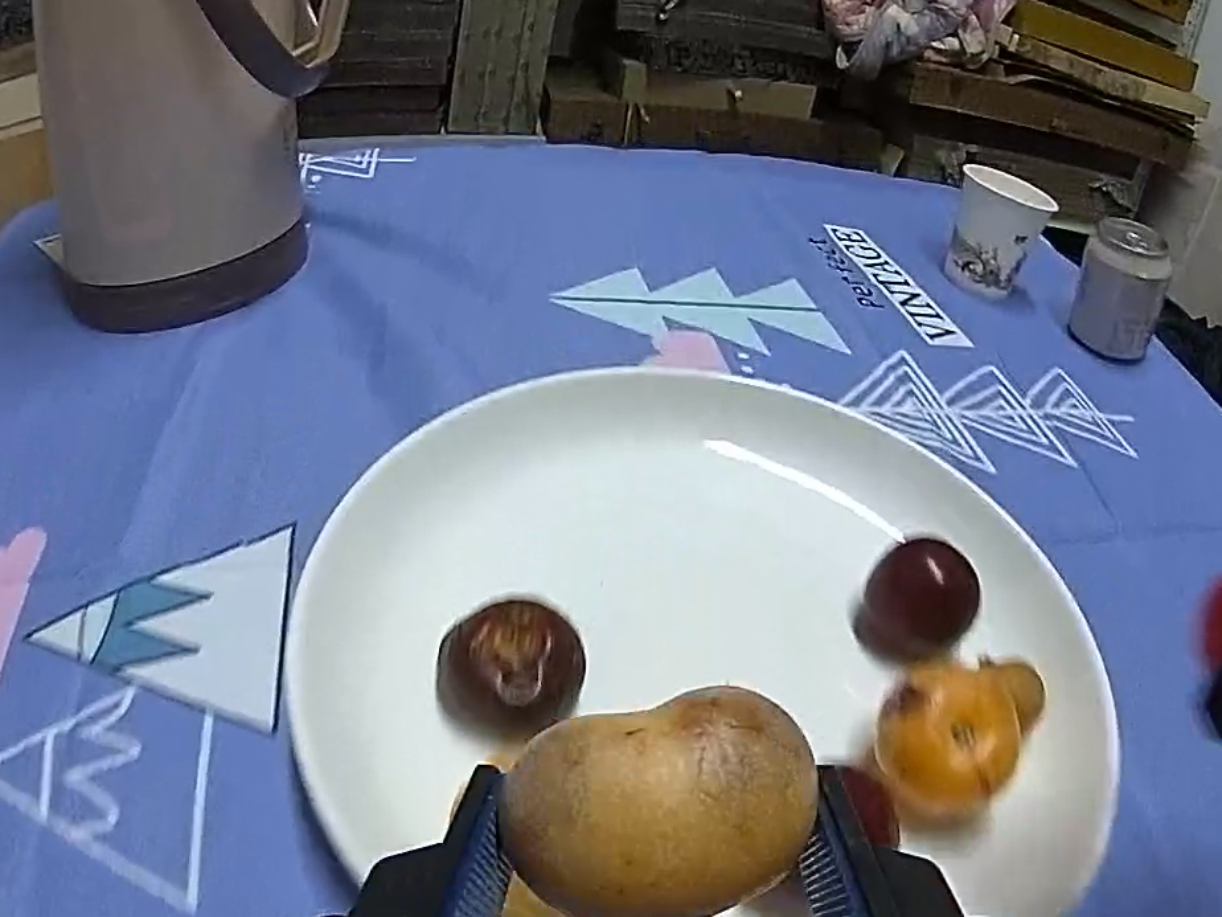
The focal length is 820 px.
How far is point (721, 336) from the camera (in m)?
0.423
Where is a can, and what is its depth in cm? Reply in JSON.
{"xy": [1119, 290], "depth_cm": 46.6}
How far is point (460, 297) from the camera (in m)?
0.416
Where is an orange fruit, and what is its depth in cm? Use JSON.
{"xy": [954, 740], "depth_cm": 21.3}
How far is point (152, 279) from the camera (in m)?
0.354
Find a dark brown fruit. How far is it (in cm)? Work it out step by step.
Position in the image: (513, 667)
Edge pixels: (443, 707), (577, 631)
Apparent size = √((577 - 443)² + (707 - 631)²) = 154 px
Actual size ≈ 4.5 cm
Distance = focal length × actual size / apparent size = 820 × 4.5 / 154 = 24.0 cm
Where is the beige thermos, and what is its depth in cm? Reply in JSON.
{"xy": [173, 12], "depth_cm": 25.9}
